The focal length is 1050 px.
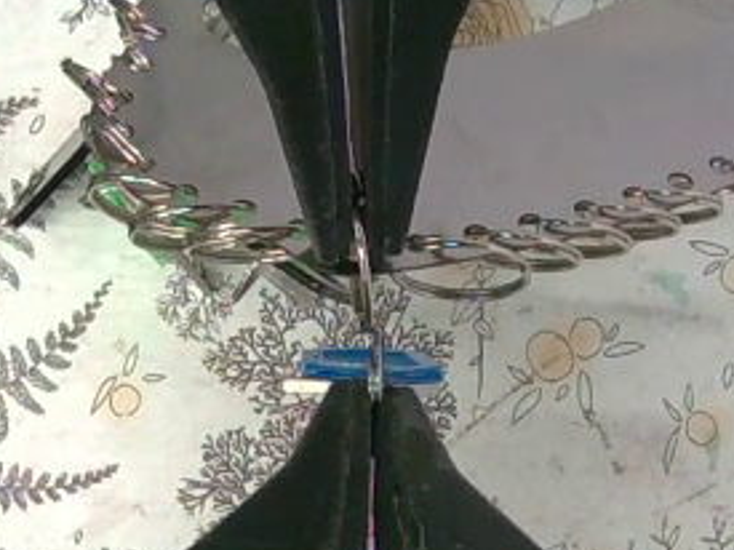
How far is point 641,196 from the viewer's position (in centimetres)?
17.2

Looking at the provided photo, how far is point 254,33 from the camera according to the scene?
109mm

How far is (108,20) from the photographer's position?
0.247m

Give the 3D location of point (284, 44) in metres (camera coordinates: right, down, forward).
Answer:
(-0.009, -0.024, 0.110)

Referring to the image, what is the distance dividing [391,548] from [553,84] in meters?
0.114

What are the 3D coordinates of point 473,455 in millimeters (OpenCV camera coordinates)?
(26, 43, 250)

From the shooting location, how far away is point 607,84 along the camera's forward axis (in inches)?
7.28

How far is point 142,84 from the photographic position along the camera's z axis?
0.585ft

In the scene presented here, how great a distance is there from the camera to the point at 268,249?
0.545 ft

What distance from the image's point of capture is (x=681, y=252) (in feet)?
0.836

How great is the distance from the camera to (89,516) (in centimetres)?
24.3

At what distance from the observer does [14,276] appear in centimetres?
24.3

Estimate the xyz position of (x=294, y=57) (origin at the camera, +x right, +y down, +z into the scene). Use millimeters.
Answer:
(-8, -23, 112)

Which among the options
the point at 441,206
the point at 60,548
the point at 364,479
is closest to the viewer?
the point at 364,479

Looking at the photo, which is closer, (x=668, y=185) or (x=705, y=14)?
(x=668, y=185)

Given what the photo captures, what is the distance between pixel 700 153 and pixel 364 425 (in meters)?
0.088

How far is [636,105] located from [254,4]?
0.097m

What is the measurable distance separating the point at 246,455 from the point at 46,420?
0.154 feet

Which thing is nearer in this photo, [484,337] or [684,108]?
[684,108]

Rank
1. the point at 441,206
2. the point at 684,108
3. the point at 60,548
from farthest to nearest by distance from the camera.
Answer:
1. the point at 60,548
2. the point at 684,108
3. the point at 441,206

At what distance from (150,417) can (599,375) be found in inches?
4.23

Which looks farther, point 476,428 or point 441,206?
point 476,428

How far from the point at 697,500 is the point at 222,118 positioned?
154mm
